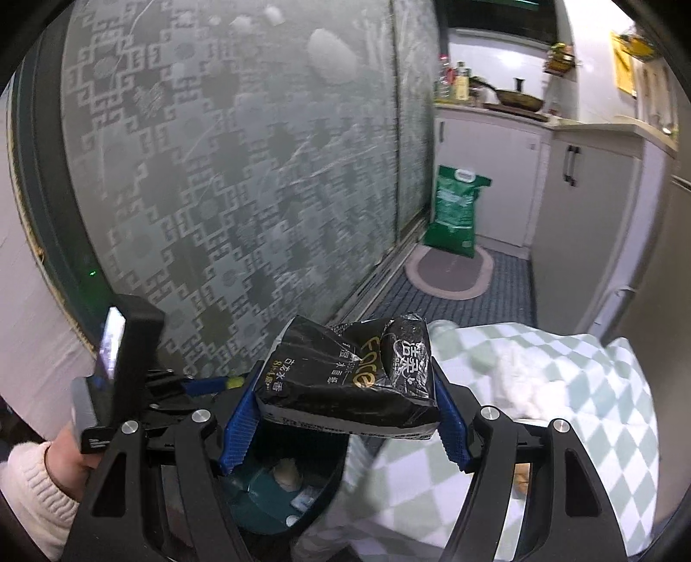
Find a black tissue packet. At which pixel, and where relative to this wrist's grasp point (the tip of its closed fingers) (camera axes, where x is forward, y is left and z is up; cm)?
(350,380), offset (-3.8, -0.1, 0.5)

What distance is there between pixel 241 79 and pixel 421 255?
3.540 ft

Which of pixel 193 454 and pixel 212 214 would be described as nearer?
pixel 193 454

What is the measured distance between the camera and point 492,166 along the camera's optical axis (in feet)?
3.346

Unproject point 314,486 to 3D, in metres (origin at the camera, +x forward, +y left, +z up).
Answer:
(0.454, 0.065, -0.419)

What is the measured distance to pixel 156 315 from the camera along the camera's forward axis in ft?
0.451

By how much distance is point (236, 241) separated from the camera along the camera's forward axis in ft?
1.255

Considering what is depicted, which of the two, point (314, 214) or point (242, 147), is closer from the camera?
point (242, 147)

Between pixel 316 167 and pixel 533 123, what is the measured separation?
1076 mm

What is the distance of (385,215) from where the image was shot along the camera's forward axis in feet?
2.842

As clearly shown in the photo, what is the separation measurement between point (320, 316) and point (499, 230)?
3.483ft

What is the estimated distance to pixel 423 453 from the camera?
0.148m

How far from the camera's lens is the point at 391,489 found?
12.9 centimetres

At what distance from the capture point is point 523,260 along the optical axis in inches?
45.79

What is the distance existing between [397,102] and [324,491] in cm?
99.6

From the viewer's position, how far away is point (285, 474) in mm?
480

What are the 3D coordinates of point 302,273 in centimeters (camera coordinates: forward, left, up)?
(55.6, 9.1, 3.7)

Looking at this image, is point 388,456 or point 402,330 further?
point 388,456
